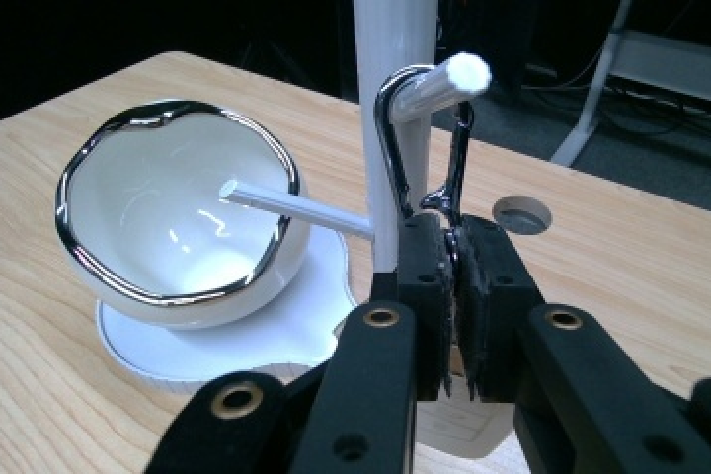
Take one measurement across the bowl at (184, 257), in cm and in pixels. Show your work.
Physical size ≈ 12.5 cm
Edges: (182, 101), (182, 328)
Size in the image = 328 - 101 = 227 px
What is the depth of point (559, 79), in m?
1.899
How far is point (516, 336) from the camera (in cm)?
7.9
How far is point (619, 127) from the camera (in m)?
1.690
